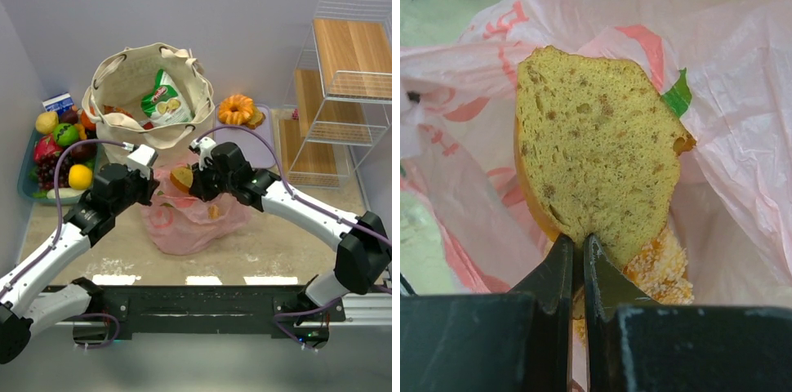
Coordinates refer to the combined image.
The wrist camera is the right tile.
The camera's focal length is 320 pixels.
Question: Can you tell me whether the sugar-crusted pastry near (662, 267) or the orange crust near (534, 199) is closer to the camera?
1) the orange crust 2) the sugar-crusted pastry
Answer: 1

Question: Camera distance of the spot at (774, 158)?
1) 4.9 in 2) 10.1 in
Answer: 2

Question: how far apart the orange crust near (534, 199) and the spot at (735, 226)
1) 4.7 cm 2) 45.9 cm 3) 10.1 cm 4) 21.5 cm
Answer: 4

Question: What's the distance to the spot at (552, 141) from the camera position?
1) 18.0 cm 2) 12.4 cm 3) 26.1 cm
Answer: 2

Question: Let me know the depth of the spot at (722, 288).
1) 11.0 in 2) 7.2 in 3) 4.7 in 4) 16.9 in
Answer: 1

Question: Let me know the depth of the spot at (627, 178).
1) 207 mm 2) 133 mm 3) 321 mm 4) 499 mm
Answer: 2

